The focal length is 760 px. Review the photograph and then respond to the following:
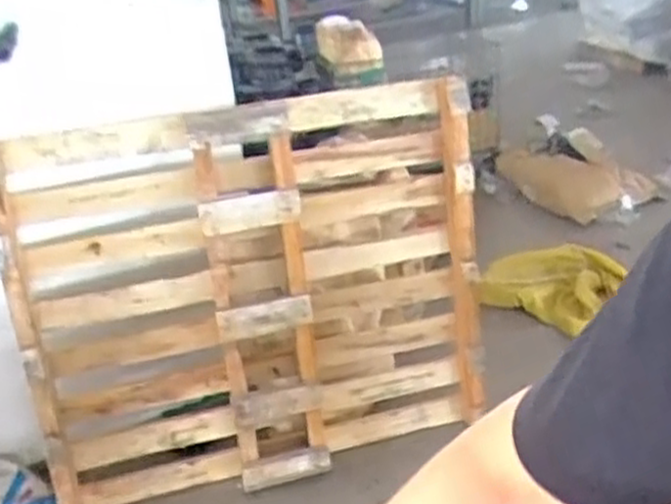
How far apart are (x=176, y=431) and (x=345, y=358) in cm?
44.7

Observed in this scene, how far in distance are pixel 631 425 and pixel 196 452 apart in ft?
5.668

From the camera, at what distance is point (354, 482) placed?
183.8 cm

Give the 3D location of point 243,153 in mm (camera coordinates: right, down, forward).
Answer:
(-196, -210, 1651)

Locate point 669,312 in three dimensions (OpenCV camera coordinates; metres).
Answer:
(0.137, 0.025, 0.301)

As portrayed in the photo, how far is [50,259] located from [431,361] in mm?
941

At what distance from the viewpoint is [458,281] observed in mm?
1789

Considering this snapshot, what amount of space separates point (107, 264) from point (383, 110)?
2.344 ft

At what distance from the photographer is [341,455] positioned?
1923 mm

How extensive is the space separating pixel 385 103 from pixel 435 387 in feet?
2.485

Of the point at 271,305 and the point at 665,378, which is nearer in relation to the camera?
the point at 665,378

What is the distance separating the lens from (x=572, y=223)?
2.657 metres

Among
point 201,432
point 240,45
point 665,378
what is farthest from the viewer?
point 240,45

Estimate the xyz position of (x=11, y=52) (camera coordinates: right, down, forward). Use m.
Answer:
(-0.636, -0.392, 1.567)

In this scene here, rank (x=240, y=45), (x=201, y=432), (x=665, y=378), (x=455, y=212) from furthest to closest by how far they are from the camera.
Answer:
(x=240, y=45)
(x=201, y=432)
(x=455, y=212)
(x=665, y=378)

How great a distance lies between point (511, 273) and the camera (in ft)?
7.934

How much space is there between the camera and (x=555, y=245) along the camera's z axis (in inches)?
100.93

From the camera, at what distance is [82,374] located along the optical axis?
1.795 m

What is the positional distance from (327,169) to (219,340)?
0.467 m

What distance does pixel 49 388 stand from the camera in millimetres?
1719

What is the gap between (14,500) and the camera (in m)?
1.814

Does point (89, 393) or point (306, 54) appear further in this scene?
point (306, 54)

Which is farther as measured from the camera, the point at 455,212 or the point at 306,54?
the point at 306,54
